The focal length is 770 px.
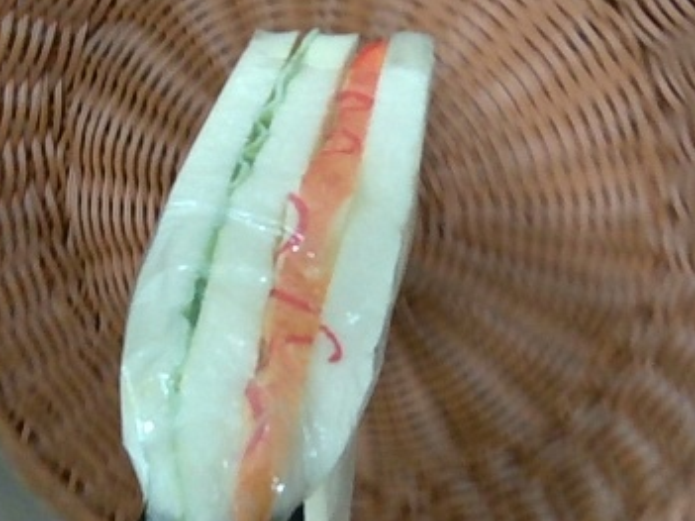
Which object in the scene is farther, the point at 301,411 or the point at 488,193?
the point at 488,193

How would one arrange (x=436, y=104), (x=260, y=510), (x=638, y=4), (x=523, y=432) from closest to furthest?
(x=260, y=510), (x=638, y=4), (x=436, y=104), (x=523, y=432)

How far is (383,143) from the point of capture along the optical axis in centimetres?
16.8

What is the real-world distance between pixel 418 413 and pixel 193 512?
17.0 centimetres

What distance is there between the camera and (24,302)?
28.4cm

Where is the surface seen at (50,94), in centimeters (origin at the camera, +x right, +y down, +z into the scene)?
(-11.1, -6.2, 27.8)

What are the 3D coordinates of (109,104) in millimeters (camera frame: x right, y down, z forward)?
(-88, -58, 278)

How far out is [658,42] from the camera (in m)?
0.239

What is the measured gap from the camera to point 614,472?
257 millimetres

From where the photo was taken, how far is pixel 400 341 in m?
0.283

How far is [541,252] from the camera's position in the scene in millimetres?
265

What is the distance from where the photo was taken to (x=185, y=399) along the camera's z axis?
0.135 m

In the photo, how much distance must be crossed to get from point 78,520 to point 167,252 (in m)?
0.168

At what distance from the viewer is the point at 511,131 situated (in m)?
0.256

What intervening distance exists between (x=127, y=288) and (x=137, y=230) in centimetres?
2.4

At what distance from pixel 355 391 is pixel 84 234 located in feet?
0.612

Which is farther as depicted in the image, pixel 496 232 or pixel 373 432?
pixel 373 432

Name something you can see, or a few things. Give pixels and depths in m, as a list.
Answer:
- sandwich (278, 337): 0.142 m
- basket (604, 159): 0.253 m
